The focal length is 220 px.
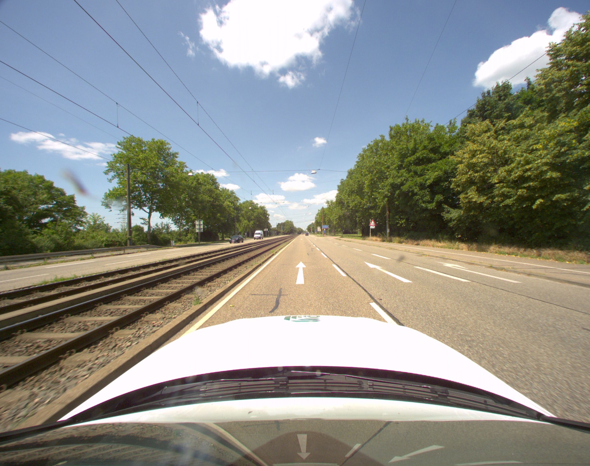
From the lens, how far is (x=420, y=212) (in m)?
21.0

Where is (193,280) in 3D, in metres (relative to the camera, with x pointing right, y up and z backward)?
(-3.63, -1.65, -7.58)

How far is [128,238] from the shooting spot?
98.6ft

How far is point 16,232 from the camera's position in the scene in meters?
17.5

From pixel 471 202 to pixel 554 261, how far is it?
5.40 metres

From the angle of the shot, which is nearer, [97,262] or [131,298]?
[131,298]

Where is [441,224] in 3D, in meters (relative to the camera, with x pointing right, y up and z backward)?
(13.84, 0.67, -21.51)

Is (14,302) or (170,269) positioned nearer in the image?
(14,302)

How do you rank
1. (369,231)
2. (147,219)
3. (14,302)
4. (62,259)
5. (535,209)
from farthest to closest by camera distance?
(369,231)
(147,219)
(62,259)
(535,209)
(14,302)

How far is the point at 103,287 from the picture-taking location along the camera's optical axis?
672 centimetres

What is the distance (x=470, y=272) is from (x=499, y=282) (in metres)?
1.83

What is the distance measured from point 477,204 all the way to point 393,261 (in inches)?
283

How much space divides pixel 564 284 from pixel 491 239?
32.8 ft

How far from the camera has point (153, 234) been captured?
37158mm

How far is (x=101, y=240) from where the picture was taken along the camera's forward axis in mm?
26519

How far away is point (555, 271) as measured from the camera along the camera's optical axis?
24.9ft

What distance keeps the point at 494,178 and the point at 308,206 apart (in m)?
40.9

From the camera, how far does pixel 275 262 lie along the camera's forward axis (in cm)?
1166

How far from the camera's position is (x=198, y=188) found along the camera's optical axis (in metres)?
54.0

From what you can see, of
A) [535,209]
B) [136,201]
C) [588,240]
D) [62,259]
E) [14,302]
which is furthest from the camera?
[136,201]

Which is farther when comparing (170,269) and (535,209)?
(535,209)

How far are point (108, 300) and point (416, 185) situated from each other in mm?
22532

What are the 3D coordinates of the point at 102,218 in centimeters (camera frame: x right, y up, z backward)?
(-3100, 210, -3490)
